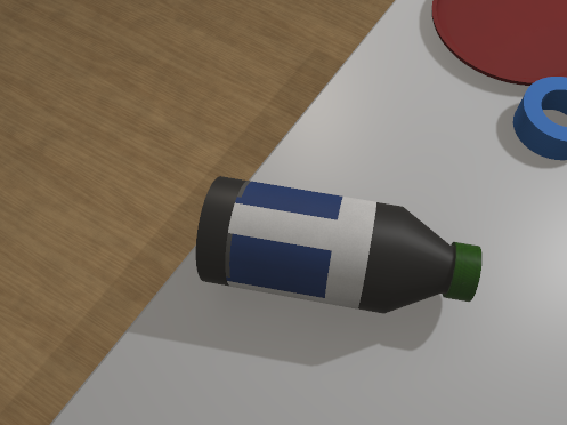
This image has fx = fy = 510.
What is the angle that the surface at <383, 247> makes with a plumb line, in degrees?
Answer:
about 74°
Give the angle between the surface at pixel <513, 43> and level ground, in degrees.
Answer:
about 0°
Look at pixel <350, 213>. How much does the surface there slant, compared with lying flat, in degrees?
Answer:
about 16°
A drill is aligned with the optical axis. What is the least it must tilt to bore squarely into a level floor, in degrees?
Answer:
about 31°
